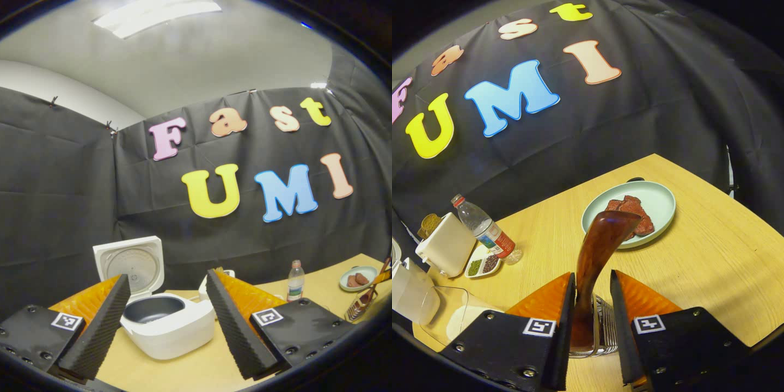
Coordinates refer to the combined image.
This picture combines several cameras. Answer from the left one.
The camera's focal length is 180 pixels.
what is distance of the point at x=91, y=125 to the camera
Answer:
roughly 1.145 m
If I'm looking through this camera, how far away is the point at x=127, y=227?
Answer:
roughly 1.154 m
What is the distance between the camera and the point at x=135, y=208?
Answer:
roughly 1.168 m
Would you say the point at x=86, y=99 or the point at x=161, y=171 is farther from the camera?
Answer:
the point at x=86, y=99
